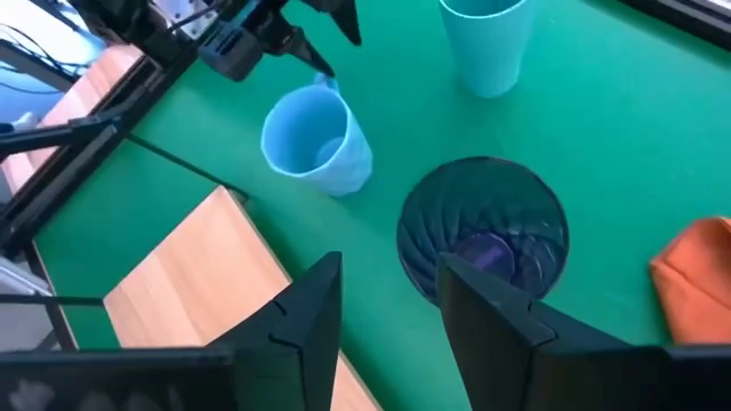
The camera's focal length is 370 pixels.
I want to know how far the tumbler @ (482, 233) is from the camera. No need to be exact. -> It's 13 inches away.
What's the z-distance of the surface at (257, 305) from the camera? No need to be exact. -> Depth: 14 inches.
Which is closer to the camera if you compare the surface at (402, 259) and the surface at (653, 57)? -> I'd say the surface at (402, 259).
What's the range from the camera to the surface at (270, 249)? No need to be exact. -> Roughly 15 inches.
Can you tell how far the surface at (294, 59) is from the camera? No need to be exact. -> I'd say 19 inches.
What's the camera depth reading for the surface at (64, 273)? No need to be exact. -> Roughly 21 inches from the viewpoint.
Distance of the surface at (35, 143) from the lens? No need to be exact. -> I'd estimate 19 inches.
